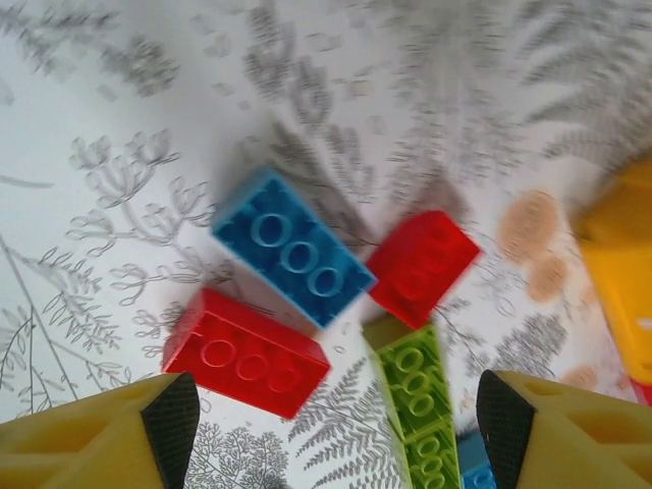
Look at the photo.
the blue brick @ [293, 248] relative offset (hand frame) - Left by 1.6 cm, up by 0.4 cm, forward by 6.8 cm
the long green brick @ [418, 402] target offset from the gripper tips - Right by 4.4 cm, down by 9.2 cm, forward by 8.0 cm
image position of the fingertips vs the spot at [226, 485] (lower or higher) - Higher
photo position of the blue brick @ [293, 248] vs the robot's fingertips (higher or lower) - Higher
